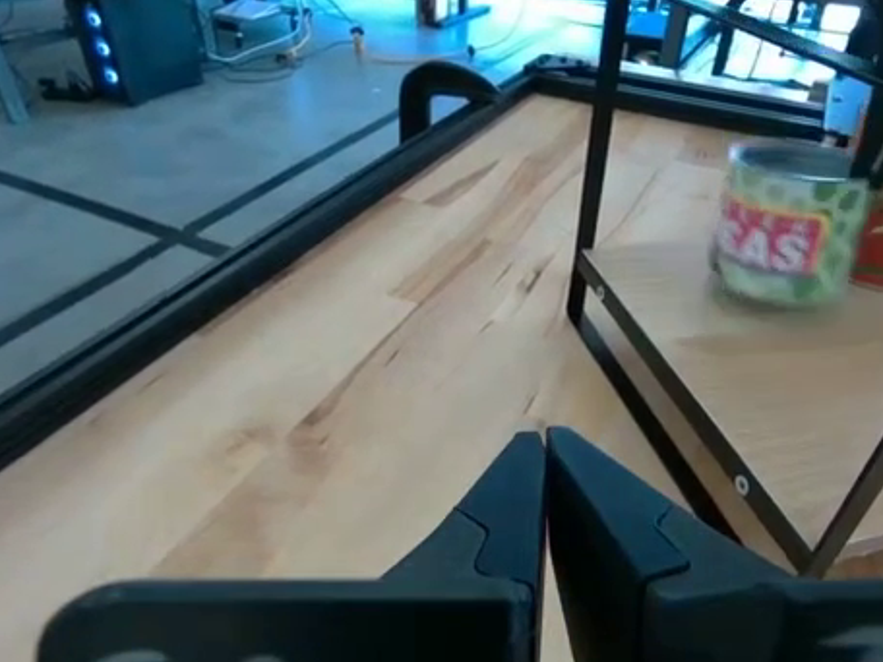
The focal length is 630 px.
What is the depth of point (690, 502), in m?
0.272
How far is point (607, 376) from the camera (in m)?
0.334
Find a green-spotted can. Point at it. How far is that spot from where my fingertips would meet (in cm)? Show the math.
Where the fingertips would meet: at (540, 456), depth ≈ 11.0 cm
Green-spotted can: at (792, 217), depth ≈ 27.0 cm
Ahead = object depth − fingertip depth = 27.0 − 11.0 = 16.0 cm
Right of the fingertips ≈ 12.4 cm
Down from the fingertips ≈ -7.5 cm
Straight-line distance = √(ahead² + right² + down²) = √(16.0² + 12.4² + (-7.5)²) = 21.6 cm
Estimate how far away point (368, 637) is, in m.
0.036
